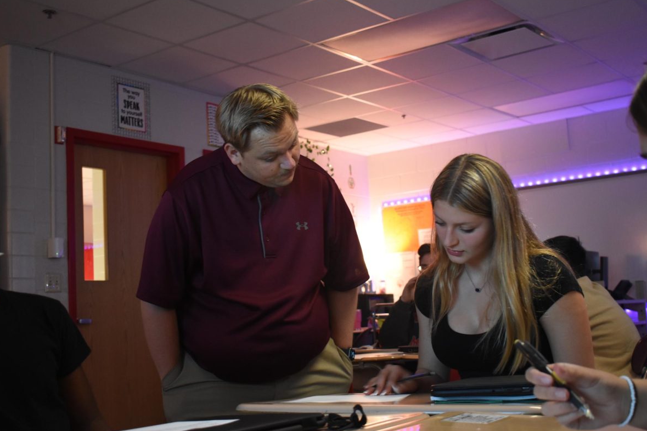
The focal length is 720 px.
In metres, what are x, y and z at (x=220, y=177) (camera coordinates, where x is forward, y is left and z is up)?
(2.08, 0.30, 0.11)

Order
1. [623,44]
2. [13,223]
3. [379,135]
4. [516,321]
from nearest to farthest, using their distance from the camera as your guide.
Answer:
[516,321] < [13,223] < [623,44] < [379,135]

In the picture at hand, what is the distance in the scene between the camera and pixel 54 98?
16.5ft

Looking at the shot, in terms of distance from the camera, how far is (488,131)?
8.28 m

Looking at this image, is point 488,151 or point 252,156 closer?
point 252,156

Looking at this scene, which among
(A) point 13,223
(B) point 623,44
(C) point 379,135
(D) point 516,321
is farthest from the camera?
(C) point 379,135

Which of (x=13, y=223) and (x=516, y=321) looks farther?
(x=13, y=223)

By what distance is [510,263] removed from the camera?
6.42ft

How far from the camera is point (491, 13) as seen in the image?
488 centimetres

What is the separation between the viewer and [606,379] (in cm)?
106

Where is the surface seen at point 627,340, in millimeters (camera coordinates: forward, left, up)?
(2696, -1137, -467)

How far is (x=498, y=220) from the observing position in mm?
1981

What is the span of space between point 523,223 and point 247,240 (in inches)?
30.9

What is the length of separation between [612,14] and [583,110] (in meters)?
2.72

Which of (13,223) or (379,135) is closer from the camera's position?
(13,223)

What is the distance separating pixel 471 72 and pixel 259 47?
1.91 m

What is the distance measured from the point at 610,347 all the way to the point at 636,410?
1.70m

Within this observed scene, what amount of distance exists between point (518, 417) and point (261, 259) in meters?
0.91

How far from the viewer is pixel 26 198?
479 cm

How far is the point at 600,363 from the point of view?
8.69ft

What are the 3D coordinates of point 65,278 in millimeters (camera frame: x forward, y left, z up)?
(4936, 1768, -434)

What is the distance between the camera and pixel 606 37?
17.7 feet

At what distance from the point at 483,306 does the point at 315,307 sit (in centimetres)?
47
